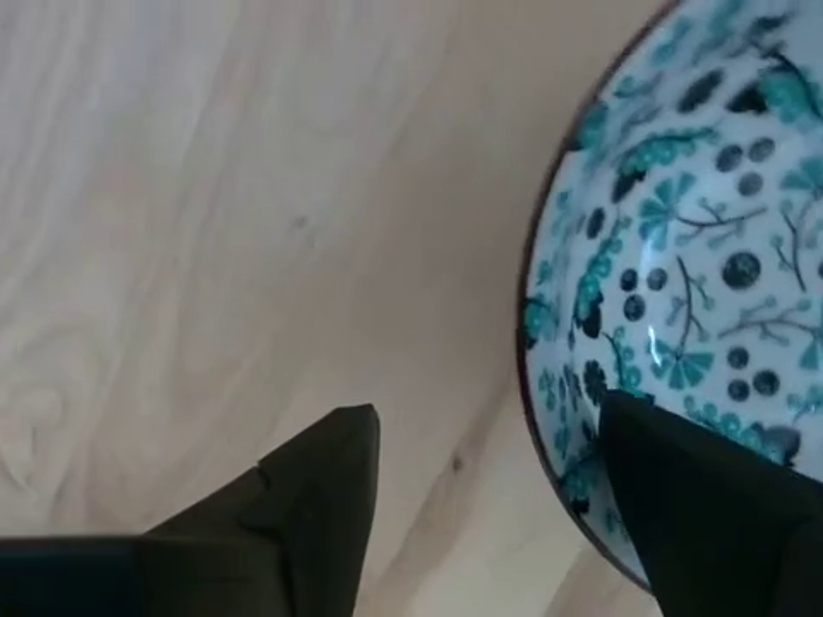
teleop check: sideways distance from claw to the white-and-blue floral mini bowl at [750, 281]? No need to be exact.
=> For the white-and-blue floral mini bowl at [750, 281]: 7 centimeters right.
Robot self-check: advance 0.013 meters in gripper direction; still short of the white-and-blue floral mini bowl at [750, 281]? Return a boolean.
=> true
